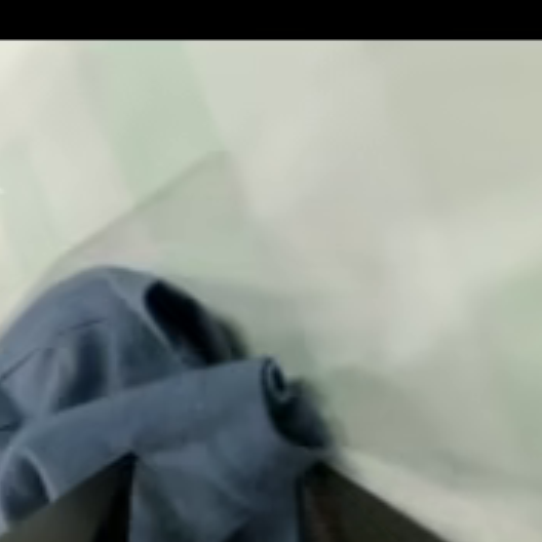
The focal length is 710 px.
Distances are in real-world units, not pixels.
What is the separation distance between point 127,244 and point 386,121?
0.09 meters

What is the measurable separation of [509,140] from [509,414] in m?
0.05

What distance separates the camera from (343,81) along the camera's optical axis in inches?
5.27

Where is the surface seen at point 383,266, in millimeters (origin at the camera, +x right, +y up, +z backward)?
(22, 1, -141)

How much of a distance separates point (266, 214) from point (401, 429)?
0.06 m

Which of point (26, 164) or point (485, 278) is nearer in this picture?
point (485, 278)

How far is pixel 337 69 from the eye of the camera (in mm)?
134

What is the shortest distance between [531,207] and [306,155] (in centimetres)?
4.4

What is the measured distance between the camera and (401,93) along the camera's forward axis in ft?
0.42

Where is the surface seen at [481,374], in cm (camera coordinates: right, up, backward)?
(3.9, -1.9, -13.4)

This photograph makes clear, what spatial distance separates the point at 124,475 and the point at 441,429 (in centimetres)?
7.7

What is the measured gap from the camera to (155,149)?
0.17 m

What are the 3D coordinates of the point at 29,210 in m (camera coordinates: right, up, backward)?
(-0.078, 0.019, -0.224)

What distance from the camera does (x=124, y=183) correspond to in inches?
7.33

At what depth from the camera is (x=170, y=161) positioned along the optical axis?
172 millimetres

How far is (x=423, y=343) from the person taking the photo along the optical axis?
0.14m

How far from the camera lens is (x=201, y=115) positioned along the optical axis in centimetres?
16.0

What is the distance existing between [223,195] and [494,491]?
8.5cm

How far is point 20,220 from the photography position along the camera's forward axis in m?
0.23

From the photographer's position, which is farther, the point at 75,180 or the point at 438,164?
the point at 75,180

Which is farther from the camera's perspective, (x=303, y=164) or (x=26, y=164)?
(x=26, y=164)
